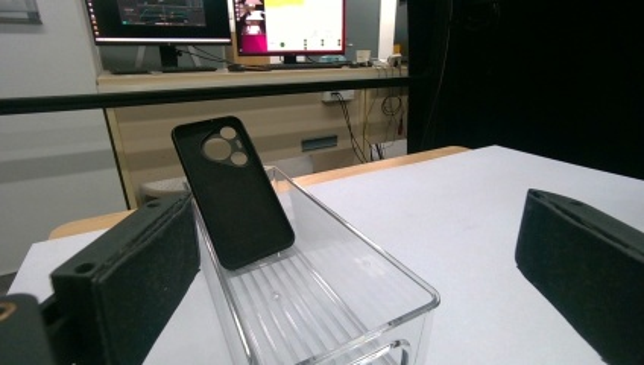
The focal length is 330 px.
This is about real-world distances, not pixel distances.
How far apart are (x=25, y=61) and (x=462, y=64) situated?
5.498ft

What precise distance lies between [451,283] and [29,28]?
1.391 m

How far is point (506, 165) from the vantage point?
603 mm

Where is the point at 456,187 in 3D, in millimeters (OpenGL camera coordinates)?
(205, -8, -504)

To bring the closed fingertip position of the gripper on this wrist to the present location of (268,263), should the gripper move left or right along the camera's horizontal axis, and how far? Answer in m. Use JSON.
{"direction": "left", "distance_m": 0.063}

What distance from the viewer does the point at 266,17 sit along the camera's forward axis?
5.722 ft

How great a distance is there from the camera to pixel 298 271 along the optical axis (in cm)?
31.1

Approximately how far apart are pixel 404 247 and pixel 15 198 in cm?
140.7

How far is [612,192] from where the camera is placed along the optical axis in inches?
18.75

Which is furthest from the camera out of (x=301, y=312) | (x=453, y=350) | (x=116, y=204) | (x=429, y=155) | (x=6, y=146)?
(x=116, y=204)

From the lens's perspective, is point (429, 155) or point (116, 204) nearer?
point (429, 155)

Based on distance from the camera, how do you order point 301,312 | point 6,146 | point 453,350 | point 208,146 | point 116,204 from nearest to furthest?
point 453,350 < point 301,312 < point 208,146 < point 6,146 < point 116,204

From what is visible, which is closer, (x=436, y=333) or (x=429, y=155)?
(x=436, y=333)

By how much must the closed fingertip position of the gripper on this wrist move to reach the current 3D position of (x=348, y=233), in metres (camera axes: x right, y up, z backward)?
(0.009, -0.030, -0.129)

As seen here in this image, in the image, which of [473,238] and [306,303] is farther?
[473,238]

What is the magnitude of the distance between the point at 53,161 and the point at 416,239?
1.339 meters

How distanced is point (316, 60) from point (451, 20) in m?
0.811

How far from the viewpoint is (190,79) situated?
4.344ft

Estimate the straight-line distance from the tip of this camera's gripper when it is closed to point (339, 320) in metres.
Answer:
0.170

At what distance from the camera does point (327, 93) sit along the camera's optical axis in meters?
1.644

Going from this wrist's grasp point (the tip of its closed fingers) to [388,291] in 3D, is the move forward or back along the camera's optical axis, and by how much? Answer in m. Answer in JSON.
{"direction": "forward", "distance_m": 0.097}

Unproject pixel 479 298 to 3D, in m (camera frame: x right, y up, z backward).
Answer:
(0.130, -0.097, -0.273)

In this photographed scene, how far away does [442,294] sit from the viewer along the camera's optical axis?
10.99 inches

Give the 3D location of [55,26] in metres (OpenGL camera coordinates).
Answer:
(-0.864, 0.503, -1.056)

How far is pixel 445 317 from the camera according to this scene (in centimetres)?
25.5

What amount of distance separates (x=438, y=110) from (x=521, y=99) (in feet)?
1.121

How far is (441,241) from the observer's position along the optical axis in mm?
361
